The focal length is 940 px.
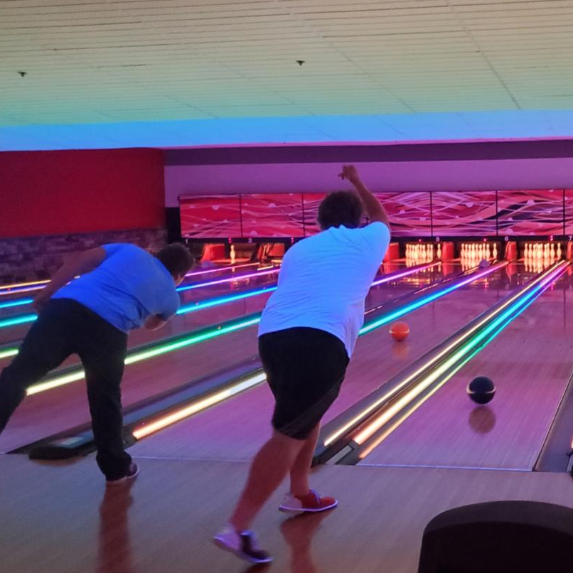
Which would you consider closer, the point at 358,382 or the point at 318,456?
the point at 318,456

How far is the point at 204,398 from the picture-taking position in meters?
4.96

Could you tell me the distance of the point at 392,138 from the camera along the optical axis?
12.4 m

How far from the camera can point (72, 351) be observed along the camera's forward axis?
123 inches

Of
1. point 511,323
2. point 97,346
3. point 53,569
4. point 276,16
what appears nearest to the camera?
point 53,569

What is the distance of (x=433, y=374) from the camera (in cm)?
557

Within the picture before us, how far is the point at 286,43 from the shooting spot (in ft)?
18.8

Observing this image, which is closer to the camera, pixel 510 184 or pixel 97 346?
pixel 97 346

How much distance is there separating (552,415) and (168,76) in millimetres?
3917

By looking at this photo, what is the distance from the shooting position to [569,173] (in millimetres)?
13611

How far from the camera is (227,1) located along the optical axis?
471 centimetres

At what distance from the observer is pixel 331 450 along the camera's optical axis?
3.81 m

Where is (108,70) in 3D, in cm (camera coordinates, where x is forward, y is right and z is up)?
(665, -124, 151)

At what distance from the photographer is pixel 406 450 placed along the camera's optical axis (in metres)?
3.87

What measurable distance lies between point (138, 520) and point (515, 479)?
1.32 metres

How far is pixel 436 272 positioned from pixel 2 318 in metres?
6.10

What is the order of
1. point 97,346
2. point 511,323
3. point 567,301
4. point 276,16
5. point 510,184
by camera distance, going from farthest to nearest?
1. point 510,184
2. point 567,301
3. point 511,323
4. point 276,16
5. point 97,346

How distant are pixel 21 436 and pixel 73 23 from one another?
2337mm

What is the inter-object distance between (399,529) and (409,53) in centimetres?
393

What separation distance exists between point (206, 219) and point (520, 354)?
9.52 m

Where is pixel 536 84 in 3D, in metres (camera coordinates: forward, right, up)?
(7.35, 1.98, 1.60)

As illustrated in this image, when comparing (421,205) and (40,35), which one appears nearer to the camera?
(40,35)

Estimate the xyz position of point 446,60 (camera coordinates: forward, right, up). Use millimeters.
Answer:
(6262, 1079, 1520)
